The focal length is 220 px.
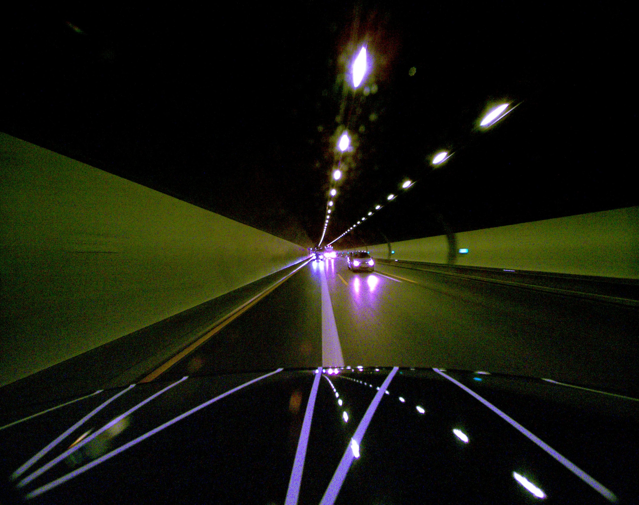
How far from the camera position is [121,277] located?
4.39 m

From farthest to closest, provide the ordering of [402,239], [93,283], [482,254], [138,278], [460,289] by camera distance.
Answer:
[402,239]
[482,254]
[460,289]
[138,278]
[93,283]

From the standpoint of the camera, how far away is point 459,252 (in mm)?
21068

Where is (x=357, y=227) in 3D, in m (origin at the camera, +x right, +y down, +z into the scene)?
(8.70, -6.45, 52.54)

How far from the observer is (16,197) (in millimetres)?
2891

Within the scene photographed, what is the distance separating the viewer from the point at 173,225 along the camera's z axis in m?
5.94

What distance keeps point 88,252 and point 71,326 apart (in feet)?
4.00

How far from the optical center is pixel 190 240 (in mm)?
6790

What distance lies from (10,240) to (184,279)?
358cm

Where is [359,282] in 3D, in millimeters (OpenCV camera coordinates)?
(2026, 1428, 11680)

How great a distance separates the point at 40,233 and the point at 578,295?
11.9 meters

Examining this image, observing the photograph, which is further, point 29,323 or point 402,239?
point 402,239

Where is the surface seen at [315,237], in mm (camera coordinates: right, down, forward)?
(-1458, -5385, 67347)

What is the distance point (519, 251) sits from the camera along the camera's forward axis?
1455cm

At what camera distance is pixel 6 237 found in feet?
9.26

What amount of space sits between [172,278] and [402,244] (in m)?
33.9

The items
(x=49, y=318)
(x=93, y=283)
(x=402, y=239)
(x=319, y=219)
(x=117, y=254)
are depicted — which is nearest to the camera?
(x=49, y=318)

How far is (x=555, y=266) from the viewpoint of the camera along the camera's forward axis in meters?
12.2

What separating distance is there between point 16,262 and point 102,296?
48.7 inches

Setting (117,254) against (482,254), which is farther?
(482,254)

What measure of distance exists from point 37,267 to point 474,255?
23.1 m

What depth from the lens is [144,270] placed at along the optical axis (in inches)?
197

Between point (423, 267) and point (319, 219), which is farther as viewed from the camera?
point (319, 219)
